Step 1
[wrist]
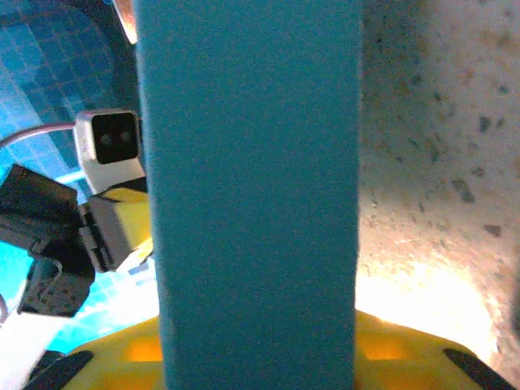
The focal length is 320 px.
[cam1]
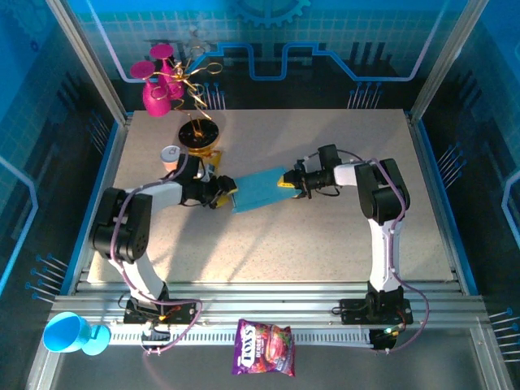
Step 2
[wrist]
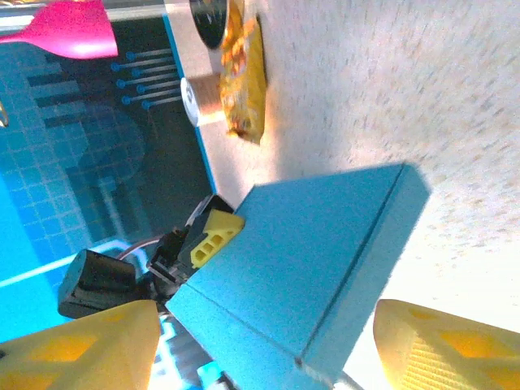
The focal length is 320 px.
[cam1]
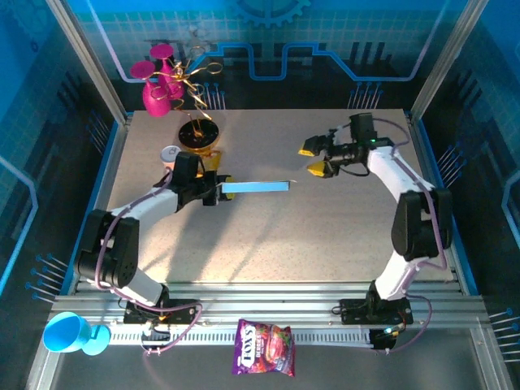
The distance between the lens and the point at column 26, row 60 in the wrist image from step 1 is 57.3 centimeters.
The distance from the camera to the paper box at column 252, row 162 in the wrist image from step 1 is 4.6 centimeters.
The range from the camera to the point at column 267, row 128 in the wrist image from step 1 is 4.5 centimeters.
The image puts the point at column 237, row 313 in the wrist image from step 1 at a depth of 5.0 centimeters.
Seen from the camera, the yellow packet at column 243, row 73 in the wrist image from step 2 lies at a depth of 41.0 centimeters.
